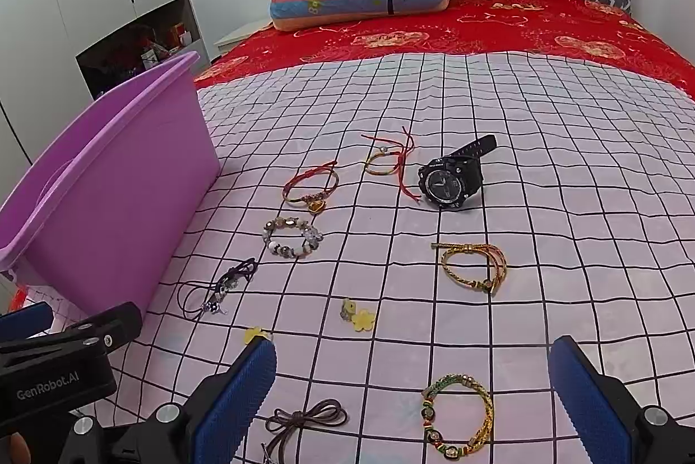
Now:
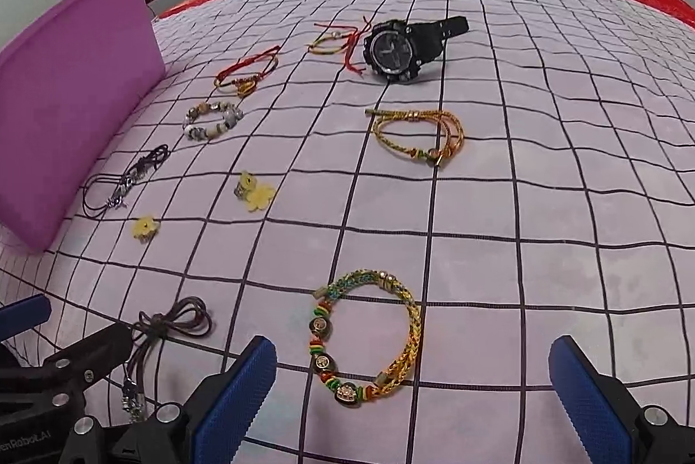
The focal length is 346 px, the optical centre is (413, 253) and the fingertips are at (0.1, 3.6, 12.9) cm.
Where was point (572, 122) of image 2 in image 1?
[583, 239]
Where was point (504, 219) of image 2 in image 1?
[538, 331]
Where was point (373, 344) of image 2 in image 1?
[463, 421]
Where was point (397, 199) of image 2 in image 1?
[465, 320]
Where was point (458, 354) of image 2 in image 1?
[515, 422]
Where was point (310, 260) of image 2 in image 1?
[413, 369]
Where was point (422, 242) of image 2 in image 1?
[486, 352]
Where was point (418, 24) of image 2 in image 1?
[460, 154]
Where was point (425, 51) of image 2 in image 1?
[471, 186]
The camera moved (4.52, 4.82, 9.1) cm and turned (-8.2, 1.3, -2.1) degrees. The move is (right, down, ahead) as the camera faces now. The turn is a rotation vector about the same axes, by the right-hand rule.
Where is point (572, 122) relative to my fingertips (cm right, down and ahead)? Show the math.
In image 1: (583, 239)
Lens distortion: too large to triangulate
Depth by eye: about 23.2 cm
Right of the camera: about 12.3 cm
Down from the camera: about -10.1 cm
Offset = (right, down, depth) - fingertips = (12.3, -10.1, 23.2) - (0.1, 3.6, 12.9) = (12.2, -13.7, 10.3) cm
Between the fingers? no
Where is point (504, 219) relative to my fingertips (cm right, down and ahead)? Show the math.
In image 1: (538, 331)
Lens distortion: too large to triangulate
Depth by eye: about 18.5 cm
Right of the camera = (x - centre x) * depth / focal length = (504 - 413) * 18.5 / 346 = 4.9 cm
Down from the camera = (y - centre y) * depth / focal length = (219 - 253) * 18.5 / 346 = -1.8 cm
Offset = (right, down, depth) - fingertips = (4.9, -1.8, 18.5) - (0.1, 3.6, 12.9) = (4.8, -5.4, 5.6) cm
Between the fingers? no
